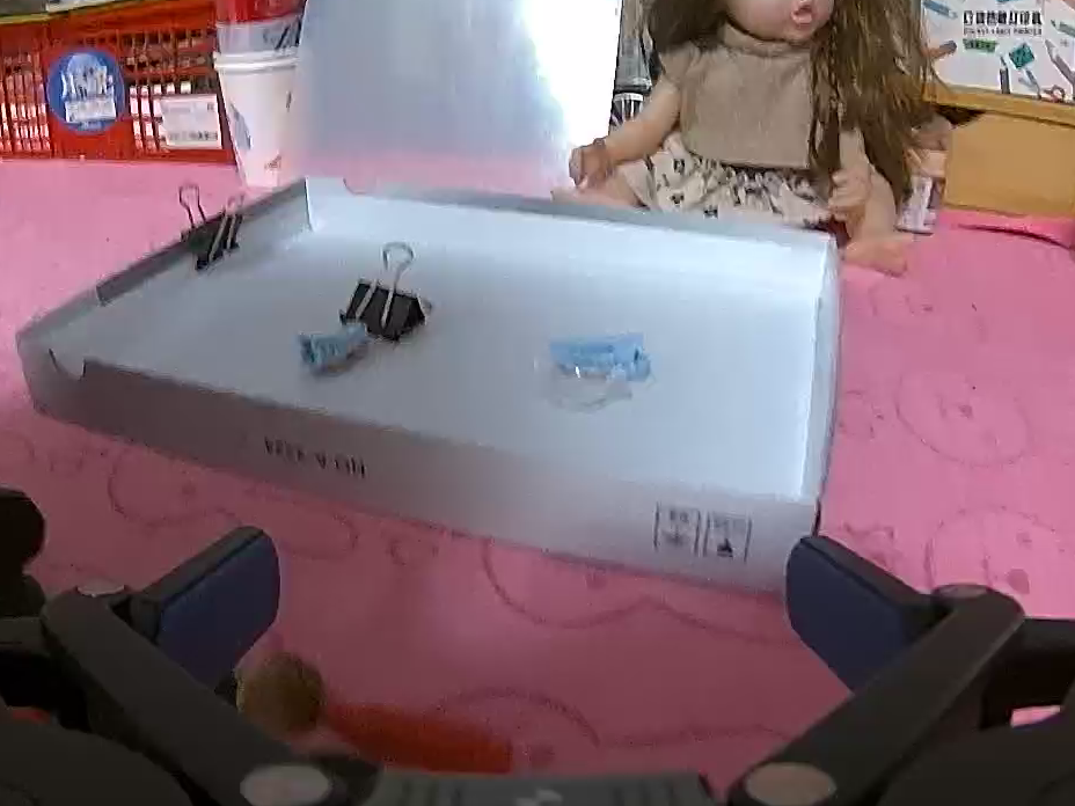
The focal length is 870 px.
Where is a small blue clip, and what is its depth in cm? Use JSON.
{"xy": [321, 353], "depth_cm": 34.0}
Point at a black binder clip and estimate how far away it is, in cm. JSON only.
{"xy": [386, 312], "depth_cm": 36.7}
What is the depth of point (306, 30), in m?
0.56
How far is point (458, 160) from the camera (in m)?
0.56
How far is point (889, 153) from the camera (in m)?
0.47
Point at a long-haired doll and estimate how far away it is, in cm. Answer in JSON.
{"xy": [784, 108], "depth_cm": 48.6}
